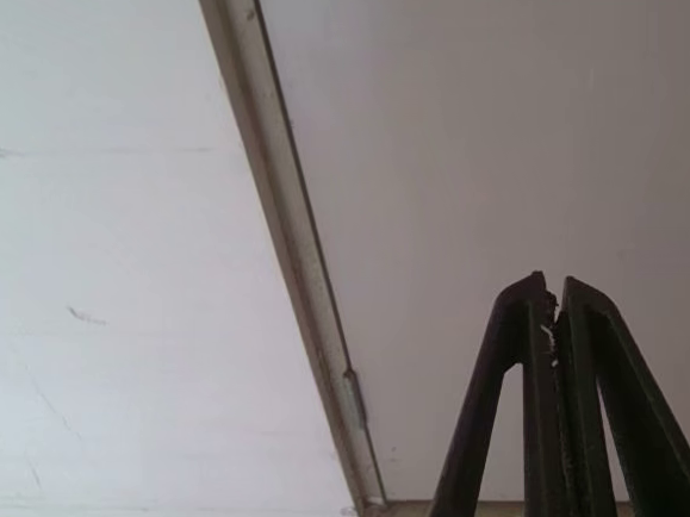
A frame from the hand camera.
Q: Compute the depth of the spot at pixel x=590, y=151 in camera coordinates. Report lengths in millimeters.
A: 695 mm
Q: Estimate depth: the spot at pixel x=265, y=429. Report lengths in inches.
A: 38.9 in
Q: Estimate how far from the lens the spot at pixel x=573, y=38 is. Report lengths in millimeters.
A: 632 mm
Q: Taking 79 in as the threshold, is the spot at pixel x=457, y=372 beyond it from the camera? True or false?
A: False
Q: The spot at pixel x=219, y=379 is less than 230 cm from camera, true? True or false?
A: True
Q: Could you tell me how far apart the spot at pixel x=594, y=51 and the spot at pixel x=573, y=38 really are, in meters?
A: 0.021 m
